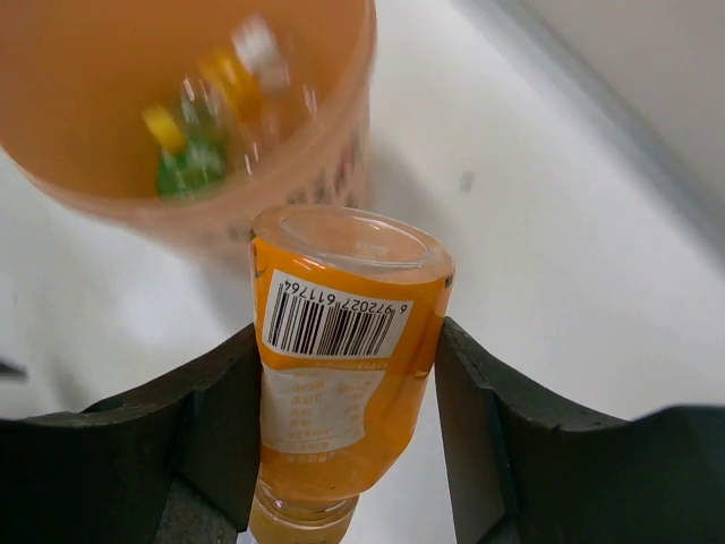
the spot at (350, 374) camera distance:
11.5 cm
farther of the spot at (346, 316) and the spot at (510, 224):
The spot at (510, 224)
the spot at (708, 107) camera range:
41.9 cm
the spot at (337, 127) depth:
24.7 cm
closer to camera (the spot at (202, 137) vs the spot at (153, 367)):
The spot at (202, 137)
distance between the spot at (350, 374) and the spot at (510, 224):
39.6 cm
point-to-point distance the spot at (337, 127)–the spot at (708, 107):
38.8 cm
estimated 3D distance, the spot at (346, 316) to the spot at (202, 137):
33.1 cm
